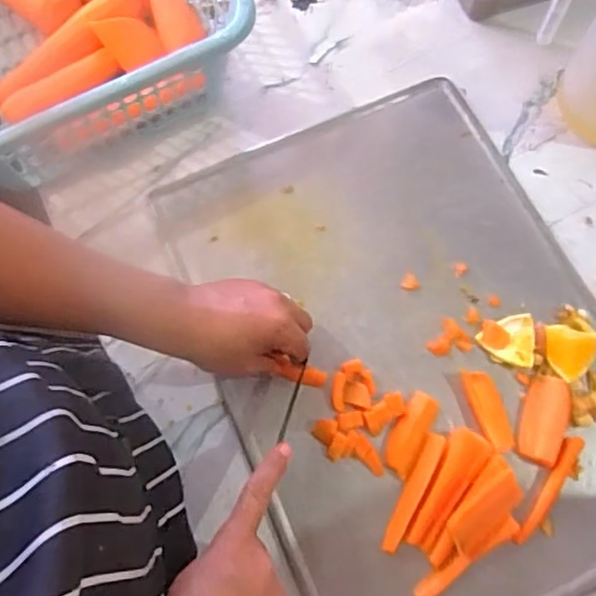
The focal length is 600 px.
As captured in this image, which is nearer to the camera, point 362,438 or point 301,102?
point 362,438

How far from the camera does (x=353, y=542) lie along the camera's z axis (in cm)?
48.3

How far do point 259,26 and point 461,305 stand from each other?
0.37 meters

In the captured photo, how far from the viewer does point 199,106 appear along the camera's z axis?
0.60 m

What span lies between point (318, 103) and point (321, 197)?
10.9cm

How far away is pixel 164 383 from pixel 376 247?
0.747 feet

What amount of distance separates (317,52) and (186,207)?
22.7 centimetres

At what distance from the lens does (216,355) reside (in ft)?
1.46

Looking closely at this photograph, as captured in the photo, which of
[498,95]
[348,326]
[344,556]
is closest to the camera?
[344,556]

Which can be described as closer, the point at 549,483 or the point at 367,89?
the point at 549,483

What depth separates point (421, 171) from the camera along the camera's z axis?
578 mm

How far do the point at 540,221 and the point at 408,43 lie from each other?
23.9 cm

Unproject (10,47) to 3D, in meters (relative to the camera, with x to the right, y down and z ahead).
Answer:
(-0.313, -0.272, 0.626)

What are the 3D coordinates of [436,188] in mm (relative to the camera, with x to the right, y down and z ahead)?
(133, -106, 572)

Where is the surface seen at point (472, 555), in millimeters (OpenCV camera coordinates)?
(129, 190, 466)

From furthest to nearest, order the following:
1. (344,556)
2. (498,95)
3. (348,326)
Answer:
(498,95), (348,326), (344,556)

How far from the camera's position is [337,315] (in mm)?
543

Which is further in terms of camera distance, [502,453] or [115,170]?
[115,170]

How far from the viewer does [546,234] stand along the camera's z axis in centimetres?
55.1

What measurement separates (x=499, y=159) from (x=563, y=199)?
69 mm

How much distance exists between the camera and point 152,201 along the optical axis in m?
0.57

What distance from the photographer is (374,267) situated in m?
0.56

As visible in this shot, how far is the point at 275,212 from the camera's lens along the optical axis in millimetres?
568
